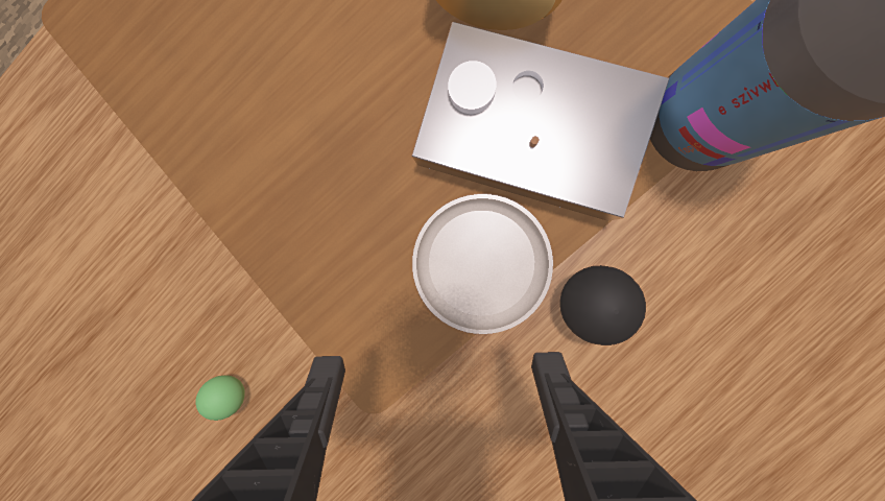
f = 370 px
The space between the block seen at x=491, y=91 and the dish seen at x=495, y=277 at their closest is 0.7 cm.
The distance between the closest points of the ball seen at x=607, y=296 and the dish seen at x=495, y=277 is 0.7 cm.
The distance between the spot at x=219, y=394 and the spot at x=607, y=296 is 22.5 cm.
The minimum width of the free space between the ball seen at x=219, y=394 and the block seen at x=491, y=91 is 17.5 cm.
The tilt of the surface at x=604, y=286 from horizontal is 37 degrees.
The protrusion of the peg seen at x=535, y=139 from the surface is 0.7 cm.
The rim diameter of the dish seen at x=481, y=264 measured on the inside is 7.5 cm.
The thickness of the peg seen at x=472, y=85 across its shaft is 2.5 cm.
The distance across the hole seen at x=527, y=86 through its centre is 1.7 cm.
